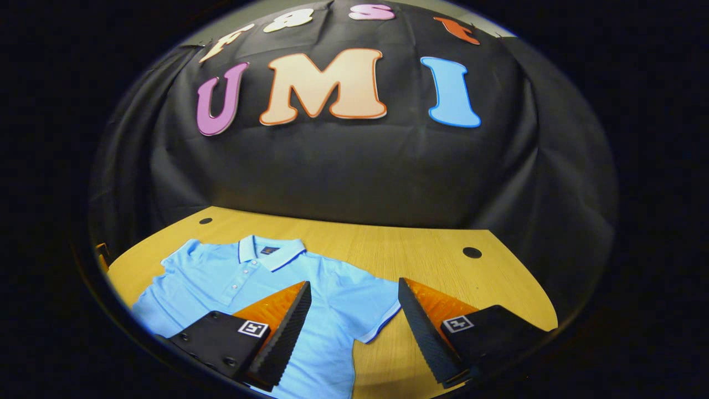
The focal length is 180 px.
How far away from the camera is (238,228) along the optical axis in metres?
0.446

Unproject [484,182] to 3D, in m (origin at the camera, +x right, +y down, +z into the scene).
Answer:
(0.416, -0.079, 0.456)

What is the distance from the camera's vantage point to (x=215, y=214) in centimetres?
50.6

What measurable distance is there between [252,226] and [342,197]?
294 millimetres

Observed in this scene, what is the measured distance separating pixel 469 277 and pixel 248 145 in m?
0.700

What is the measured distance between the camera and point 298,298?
0.357ft

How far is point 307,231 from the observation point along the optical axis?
0.474 meters

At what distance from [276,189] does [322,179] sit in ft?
0.516

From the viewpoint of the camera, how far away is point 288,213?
1.784 ft

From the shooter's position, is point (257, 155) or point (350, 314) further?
point (257, 155)

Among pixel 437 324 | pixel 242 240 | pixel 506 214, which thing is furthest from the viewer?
pixel 506 214

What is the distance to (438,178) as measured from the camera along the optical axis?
0.463 m

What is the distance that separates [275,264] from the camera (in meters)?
0.316

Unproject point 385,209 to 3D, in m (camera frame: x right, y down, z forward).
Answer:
(0.090, 0.018, 0.514)

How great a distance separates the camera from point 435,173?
1.502ft

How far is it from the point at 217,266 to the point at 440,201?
61.8cm

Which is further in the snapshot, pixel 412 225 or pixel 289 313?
pixel 412 225

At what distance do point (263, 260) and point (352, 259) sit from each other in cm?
19.2

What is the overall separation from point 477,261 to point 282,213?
1.918 feet

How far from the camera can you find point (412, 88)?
0.376 m

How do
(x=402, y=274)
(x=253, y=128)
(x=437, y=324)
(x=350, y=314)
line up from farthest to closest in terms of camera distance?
(x=253, y=128) > (x=402, y=274) > (x=350, y=314) > (x=437, y=324)

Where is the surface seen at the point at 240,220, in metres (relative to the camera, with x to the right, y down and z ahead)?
(-0.374, 0.061, 0.491)
